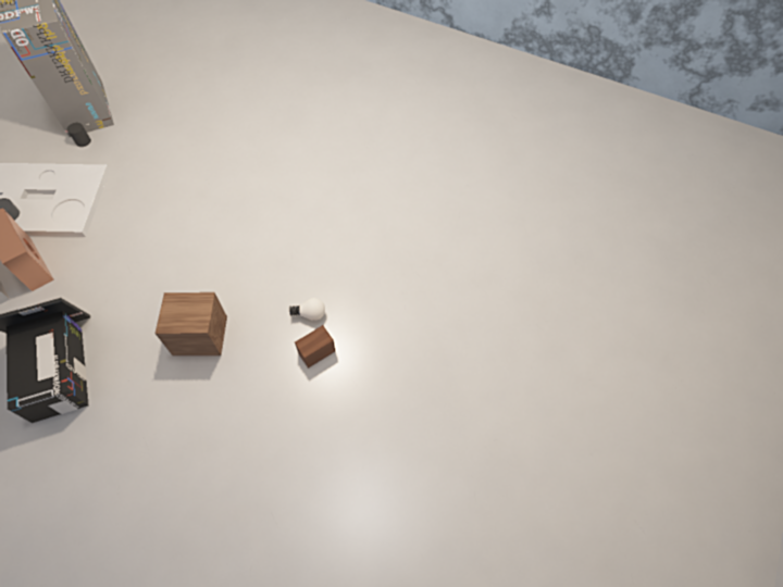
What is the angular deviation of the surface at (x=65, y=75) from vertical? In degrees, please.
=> ~0°
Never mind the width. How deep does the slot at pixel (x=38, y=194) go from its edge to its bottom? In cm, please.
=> ~1.1 cm
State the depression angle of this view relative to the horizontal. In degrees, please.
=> ~60°
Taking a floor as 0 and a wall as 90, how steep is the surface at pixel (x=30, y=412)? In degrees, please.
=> ~90°
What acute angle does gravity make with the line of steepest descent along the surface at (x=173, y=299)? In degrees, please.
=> ~90°
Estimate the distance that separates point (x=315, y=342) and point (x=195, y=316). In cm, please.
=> ~14.2 cm
